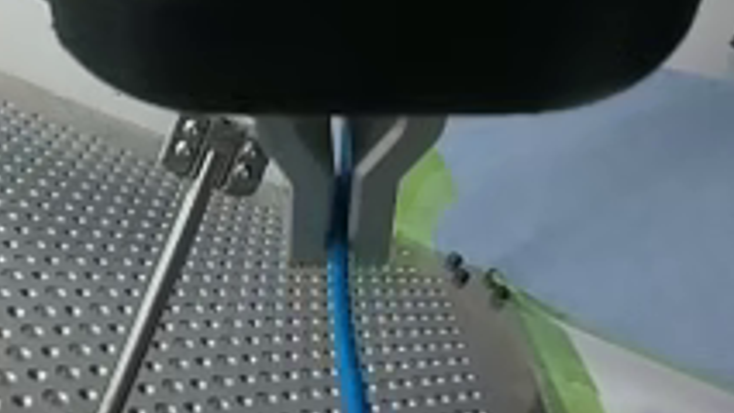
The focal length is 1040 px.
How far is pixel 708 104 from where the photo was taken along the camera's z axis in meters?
1.17

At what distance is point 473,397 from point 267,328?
11.5 centimetres

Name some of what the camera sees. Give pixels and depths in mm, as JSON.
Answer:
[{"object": "clip-topped post", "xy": [143, 314], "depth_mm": 335}]

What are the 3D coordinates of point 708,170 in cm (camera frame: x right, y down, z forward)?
(33.7, -3.6, 108.7)

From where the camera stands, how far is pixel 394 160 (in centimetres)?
15.5

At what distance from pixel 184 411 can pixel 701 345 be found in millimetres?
620

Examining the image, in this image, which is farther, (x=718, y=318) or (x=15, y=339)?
(x=718, y=318)

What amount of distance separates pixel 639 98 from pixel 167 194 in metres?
0.68

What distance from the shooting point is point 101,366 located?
0.40 meters

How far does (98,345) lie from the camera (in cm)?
41.7

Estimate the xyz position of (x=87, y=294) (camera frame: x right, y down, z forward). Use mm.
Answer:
(-123, 39, 454)

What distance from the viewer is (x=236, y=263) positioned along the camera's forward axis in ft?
1.86

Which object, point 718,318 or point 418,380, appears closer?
point 418,380

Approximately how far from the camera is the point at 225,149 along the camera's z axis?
1.046 feet

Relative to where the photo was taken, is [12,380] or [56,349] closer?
[12,380]

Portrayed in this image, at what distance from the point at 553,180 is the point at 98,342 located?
2.225ft

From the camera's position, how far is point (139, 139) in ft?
2.29

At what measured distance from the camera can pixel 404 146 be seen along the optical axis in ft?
0.50
